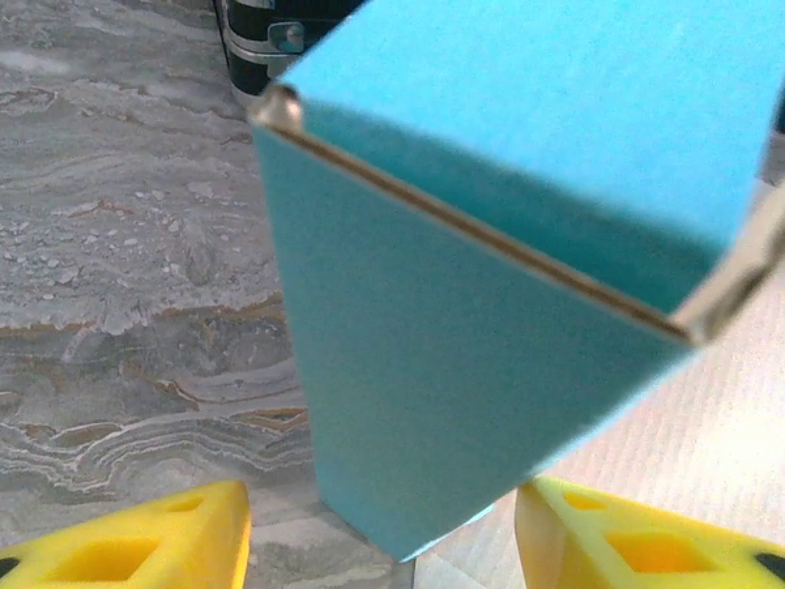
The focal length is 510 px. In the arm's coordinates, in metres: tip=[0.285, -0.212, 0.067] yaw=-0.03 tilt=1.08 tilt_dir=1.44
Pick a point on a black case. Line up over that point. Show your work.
Black case: pixel (267, 33)
Going straight down, the gripper lands at: (380, 507)
Gap right in the image ≈ -0.041 m
Gap up in the image ≈ 0.166 m
Image right, in the arm's axes = (cos(yaw), sin(yaw)) = (cos(-0.03), sin(-0.03)) = (1.000, -0.030)
Image up, in the arm's axes = (-sin(yaw), cos(yaw)) = (0.030, 1.000)
Move = gap right × image right + gap up × image up = -0.041 × (1.000, -0.030) + 0.166 × (0.030, 1.000) = (-0.036, 0.167) m
Goal = tip + move = (0.285, -0.212) + (-0.036, 0.167) = (0.249, -0.045) m
Distance to move = √((-0.036)² + 0.167²) = 0.171 m
Already lined up (within 0.02 m)? 0.171 ≥ 0.02, so no
